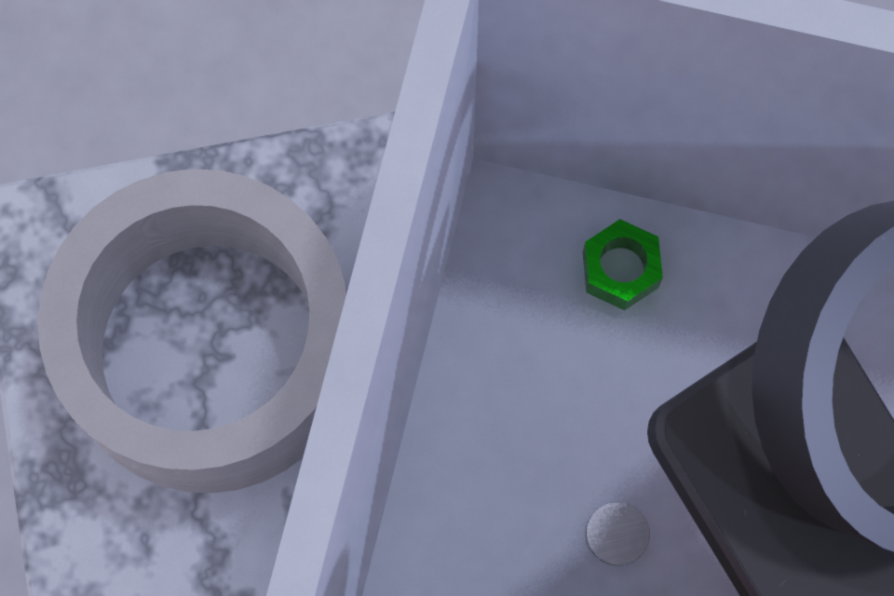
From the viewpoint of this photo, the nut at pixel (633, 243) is 0.669 m away.
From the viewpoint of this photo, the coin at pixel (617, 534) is 0.651 m away.
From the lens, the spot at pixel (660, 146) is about 0.630 m away.
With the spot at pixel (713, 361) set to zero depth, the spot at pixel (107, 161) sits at 0.883 m.
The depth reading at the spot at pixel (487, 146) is 0.672 m.
